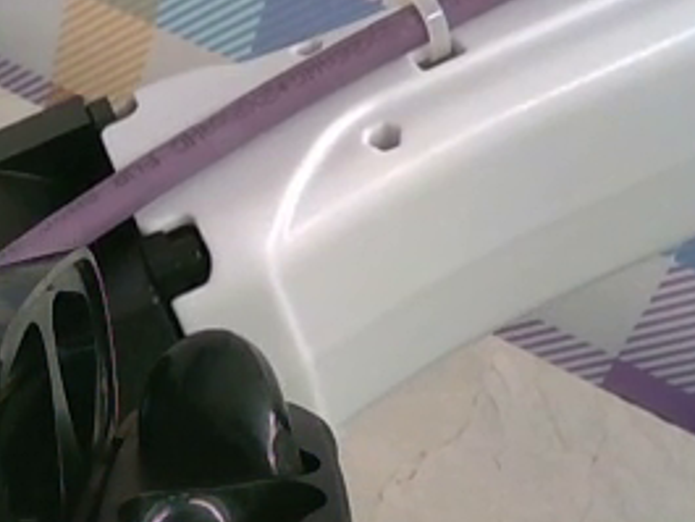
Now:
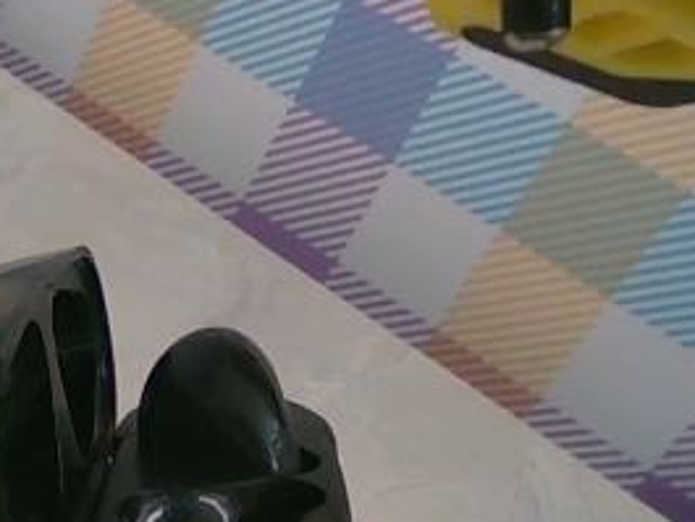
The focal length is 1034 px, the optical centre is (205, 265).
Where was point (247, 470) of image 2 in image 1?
on the gripper
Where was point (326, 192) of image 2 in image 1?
hidden
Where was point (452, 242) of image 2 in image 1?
hidden
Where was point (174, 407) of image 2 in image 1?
on the gripper
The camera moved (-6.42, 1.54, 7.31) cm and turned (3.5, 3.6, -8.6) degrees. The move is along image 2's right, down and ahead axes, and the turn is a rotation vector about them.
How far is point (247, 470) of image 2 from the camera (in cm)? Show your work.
Same point in image 1: it moves with the camera, so can't triangulate
Depth by eye: about 8.0 cm
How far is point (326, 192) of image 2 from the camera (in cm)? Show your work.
Same point in image 1: hidden, so can't triangulate
Depth by eye: about 77.2 cm
